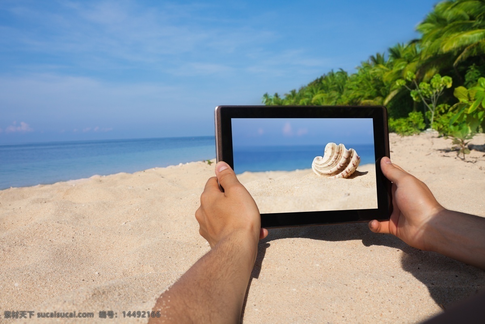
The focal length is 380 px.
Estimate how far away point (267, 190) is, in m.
0.541
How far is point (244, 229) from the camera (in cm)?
47.7
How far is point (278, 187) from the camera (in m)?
0.555
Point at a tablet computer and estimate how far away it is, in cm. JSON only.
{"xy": [308, 161], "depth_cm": 56.1}
